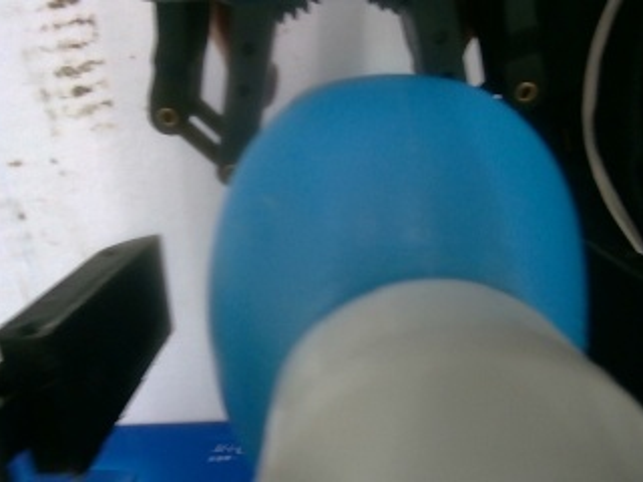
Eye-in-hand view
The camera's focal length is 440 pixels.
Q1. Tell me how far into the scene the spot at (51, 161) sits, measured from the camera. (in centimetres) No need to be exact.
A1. 25 cm

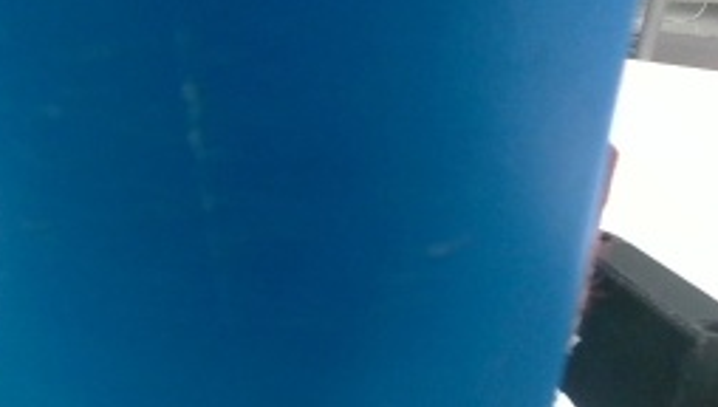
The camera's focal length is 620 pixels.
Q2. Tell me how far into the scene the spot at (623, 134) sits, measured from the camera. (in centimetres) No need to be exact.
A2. 27 cm

